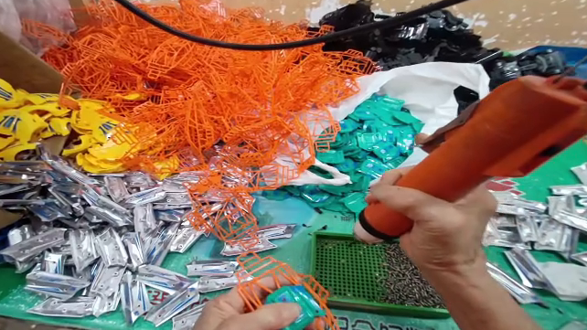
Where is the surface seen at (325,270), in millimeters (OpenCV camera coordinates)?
(33, 150, 318)

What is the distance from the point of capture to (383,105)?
0.523 m

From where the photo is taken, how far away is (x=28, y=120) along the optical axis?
39.7 centimetres

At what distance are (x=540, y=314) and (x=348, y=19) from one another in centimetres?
72.5

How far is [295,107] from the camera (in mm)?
450

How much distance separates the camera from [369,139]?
0.459 m

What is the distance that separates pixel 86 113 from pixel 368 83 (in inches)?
18.89

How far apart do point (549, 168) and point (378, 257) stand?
0.360m

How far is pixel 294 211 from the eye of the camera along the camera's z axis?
0.394m

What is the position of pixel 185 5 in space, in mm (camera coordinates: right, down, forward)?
(-245, -483, 633)

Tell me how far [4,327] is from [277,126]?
1.308 ft

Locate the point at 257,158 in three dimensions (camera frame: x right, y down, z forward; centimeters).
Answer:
(-5.6, -1.3, 44.7)

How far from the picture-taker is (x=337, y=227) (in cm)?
37.7

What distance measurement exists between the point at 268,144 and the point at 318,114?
10.0cm

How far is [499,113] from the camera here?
0.517 feet

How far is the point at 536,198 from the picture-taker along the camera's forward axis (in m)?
0.430

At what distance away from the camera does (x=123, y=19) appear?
542 mm
